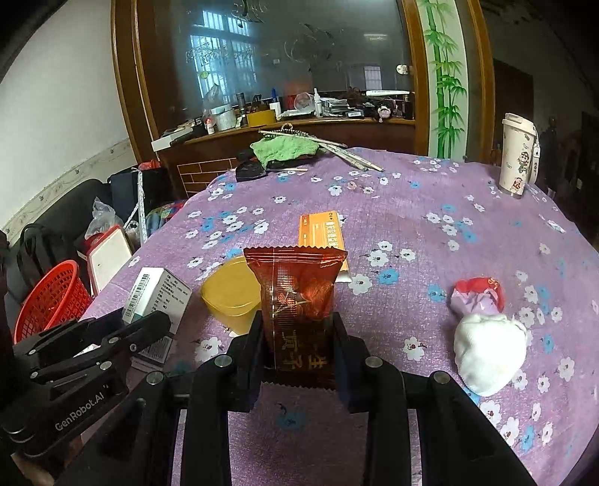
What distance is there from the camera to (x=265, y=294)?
101mm

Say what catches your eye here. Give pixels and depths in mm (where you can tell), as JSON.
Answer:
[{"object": "white cartoon tumbler", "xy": [519, 157]}, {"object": "dark red snack wrapper", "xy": [298, 299], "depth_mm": 99}, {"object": "white crumpled tissue", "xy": [487, 355]}]

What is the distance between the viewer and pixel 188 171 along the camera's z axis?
1.00 m

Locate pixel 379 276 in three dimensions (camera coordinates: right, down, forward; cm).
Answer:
(8.4, 1.8, 22.0)

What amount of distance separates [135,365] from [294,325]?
11.9 centimetres

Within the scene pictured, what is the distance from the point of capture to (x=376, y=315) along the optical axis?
0.18 meters

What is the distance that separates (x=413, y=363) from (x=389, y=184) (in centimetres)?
32.5

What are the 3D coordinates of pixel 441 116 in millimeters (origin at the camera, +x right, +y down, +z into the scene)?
(562, -546, 626)

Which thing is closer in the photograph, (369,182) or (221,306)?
(221,306)

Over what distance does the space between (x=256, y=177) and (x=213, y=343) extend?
0.38m

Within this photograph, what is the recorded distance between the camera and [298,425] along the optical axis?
124 mm

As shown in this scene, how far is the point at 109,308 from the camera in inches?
8.74

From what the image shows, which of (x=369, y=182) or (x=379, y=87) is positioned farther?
(x=379, y=87)

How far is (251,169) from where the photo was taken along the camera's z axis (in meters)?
0.47

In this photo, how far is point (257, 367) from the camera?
0.08 m

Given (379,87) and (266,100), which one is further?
(266,100)

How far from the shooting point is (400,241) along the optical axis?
0.842ft
